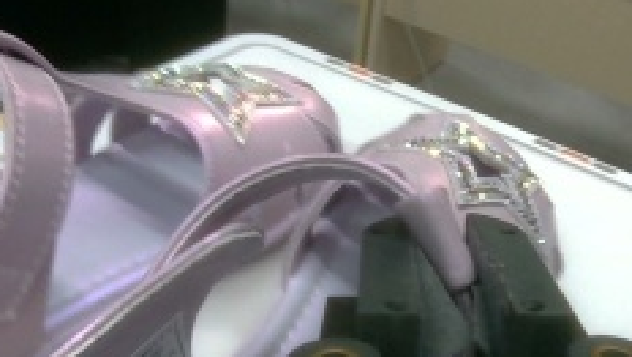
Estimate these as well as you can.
Query: Camera distance of the spot at [573, 91] (centimeters)? A rough figure will do.
Result: 211 centimeters
Query: So how much further back is the spot at [576, 91] than the spot at [28, 162], then (centimeters)? A rough figure will do.
Result: 200 centimeters
Query: what depth is the spot at [115, 260] at
Use centimeters. A rough figure will do.
Result: 18 centimeters
Query: So which is further, the spot at [548, 137] or the spot at [132, 271]?
Result: The spot at [548, 137]
Query: For this image, determine the depth of the spot at [232, 153]. Use centimeters. A rough figure will do.
Result: 17 centimeters
Query: I'm wondering how far the spot at [115, 260] is from the spot at [548, 137]. Use centimeters. A rough figure will do.
Result: 188 centimeters
